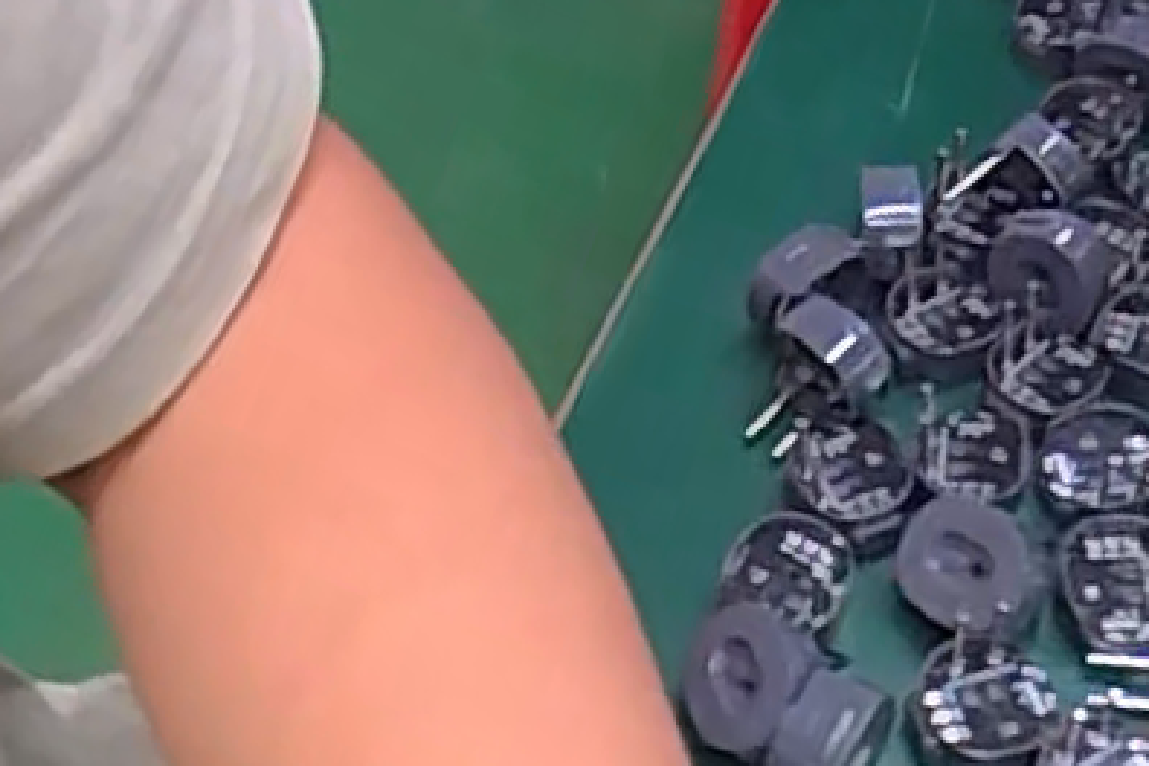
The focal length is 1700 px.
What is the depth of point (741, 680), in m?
0.324
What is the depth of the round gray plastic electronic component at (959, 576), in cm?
34.5
